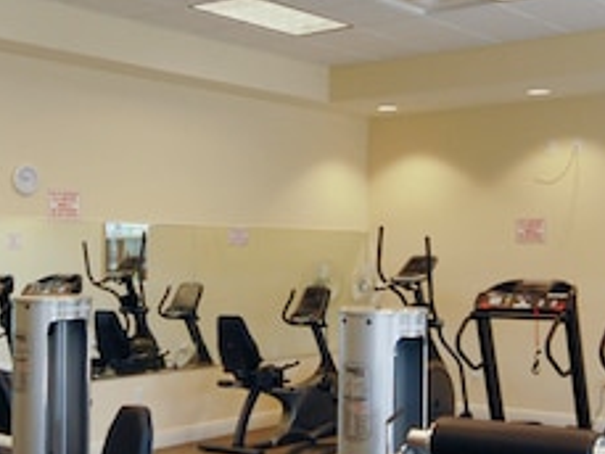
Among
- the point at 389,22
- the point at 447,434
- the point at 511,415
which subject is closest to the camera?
the point at 447,434

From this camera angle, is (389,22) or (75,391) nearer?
(75,391)

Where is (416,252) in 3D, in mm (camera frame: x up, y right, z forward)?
(-218, 990, 9057)

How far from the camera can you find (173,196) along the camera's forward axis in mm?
7854

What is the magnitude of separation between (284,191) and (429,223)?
128 cm

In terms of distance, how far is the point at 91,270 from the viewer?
7.35 metres

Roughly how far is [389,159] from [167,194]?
2271mm

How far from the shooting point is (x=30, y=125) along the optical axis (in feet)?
23.2

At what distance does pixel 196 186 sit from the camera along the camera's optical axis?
8.02m

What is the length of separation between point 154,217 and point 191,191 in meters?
0.40

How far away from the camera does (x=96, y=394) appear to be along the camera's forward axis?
290 inches

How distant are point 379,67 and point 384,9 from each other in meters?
1.61

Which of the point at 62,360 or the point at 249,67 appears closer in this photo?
the point at 62,360

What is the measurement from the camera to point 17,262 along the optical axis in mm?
6945

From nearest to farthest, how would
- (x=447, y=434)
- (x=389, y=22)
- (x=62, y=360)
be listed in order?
(x=447, y=434), (x=62, y=360), (x=389, y=22)

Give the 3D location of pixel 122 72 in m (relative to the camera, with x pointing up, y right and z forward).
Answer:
(1.02, -1.18, 7.54)

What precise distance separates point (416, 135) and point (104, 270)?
9.94 feet

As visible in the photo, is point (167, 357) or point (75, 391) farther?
point (167, 357)

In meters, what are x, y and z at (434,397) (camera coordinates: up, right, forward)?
(-0.96, 0.74, 5.78)

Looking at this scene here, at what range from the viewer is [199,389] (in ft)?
26.3

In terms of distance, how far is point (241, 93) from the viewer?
8.27 m

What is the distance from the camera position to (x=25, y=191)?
7.00 m

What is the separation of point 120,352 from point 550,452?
5.54 metres
